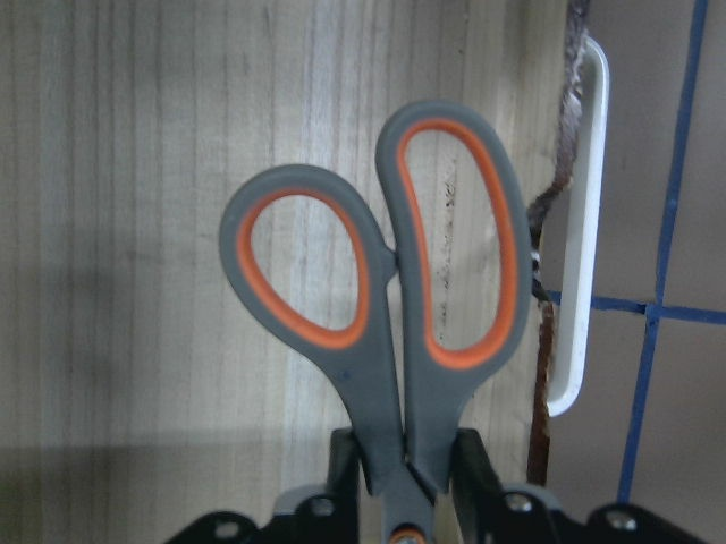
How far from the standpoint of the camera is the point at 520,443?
203mm

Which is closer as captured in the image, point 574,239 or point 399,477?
point 399,477

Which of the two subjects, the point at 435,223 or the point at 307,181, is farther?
the point at 435,223

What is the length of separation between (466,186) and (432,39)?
7.0 centimetres

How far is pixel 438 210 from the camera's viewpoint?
0.827 ft

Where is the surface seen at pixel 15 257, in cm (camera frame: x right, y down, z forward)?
(-14.6, -0.4, 21.5)

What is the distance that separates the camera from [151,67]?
22.0 centimetres

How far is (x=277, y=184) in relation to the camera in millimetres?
136

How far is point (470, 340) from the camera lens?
0.803ft

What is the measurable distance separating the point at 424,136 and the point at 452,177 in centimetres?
2.3

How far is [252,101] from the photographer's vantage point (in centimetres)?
22.9

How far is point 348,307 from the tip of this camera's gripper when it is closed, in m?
0.099

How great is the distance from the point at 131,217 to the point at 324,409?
4.83 inches

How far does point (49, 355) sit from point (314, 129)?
0.150m

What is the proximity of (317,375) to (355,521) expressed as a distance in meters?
0.139

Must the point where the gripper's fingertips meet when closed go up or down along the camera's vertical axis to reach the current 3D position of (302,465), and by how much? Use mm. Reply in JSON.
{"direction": "down", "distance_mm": 34}

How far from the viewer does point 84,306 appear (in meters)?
0.223

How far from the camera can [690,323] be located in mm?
392

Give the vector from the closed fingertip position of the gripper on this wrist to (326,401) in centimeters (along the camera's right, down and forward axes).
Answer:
(-3.1, 0.3, 8.9)

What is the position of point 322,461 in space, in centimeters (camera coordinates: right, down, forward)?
(-2.2, 9.3, 25.2)

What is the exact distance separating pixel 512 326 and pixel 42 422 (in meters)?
0.203

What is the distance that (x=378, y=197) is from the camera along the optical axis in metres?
0.245

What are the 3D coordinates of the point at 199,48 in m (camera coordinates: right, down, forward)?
(-0.073, -0.094, 0.223)

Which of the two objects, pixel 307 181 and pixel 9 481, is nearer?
pixel 307 181

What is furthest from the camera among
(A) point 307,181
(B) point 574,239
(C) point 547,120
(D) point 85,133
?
(B) point 574,239

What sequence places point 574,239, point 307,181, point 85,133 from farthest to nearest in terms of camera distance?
point 574,239 → point 85,133 → point 307,181

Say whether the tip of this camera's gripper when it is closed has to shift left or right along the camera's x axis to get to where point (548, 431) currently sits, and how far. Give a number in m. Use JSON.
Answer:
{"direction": "right", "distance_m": 0.057}
